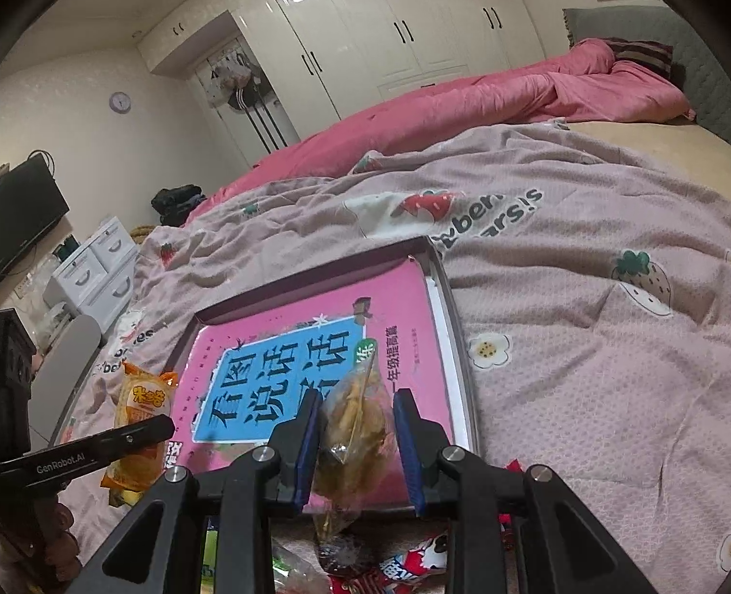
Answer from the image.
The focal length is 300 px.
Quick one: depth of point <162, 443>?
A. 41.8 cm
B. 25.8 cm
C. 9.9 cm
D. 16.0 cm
D.
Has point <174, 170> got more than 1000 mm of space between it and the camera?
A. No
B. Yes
B.
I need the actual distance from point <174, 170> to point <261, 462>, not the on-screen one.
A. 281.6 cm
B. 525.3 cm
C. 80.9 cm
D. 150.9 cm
A.
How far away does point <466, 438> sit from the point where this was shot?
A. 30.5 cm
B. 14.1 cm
B.
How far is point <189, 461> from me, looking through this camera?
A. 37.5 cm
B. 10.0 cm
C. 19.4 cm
C.
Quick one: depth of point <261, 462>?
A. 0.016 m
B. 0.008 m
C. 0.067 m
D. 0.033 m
C.
